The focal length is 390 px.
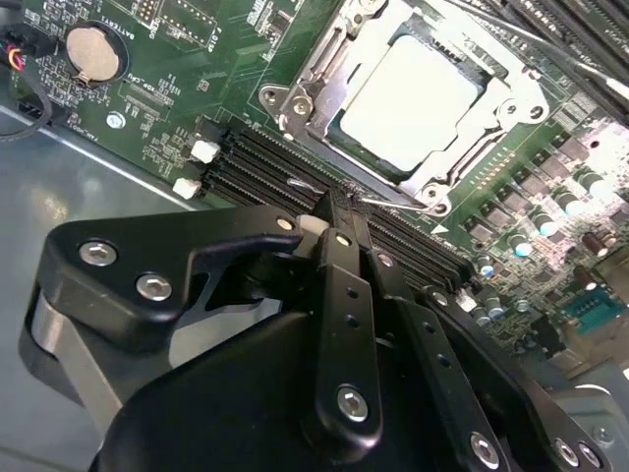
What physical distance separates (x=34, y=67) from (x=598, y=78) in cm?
22.5

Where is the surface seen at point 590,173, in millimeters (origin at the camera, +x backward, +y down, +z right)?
(-171, -27, 123)

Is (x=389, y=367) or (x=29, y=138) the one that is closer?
(x=389, y=367)

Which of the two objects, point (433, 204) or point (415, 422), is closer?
point (415, 422)

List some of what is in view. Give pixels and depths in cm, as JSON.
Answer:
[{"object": "coin battery", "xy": [90, 53], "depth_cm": 14.9}]

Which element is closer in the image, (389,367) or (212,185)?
(389,367)

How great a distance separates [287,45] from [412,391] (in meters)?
0.130

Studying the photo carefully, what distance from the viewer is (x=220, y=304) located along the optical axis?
0.335 ft

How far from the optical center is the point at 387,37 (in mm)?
139

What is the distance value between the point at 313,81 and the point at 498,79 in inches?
2.79

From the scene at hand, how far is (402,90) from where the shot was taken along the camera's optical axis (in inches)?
5.86

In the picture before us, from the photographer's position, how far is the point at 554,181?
175 millimetres

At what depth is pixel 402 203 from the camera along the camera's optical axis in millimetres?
185

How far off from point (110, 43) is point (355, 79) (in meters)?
0.094

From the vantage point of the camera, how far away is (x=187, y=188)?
167 mm

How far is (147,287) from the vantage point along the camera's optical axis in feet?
0.228

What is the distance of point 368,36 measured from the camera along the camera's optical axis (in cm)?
13.9

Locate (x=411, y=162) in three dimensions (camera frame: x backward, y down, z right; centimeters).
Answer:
(-16.6, -3.0, 4.2)
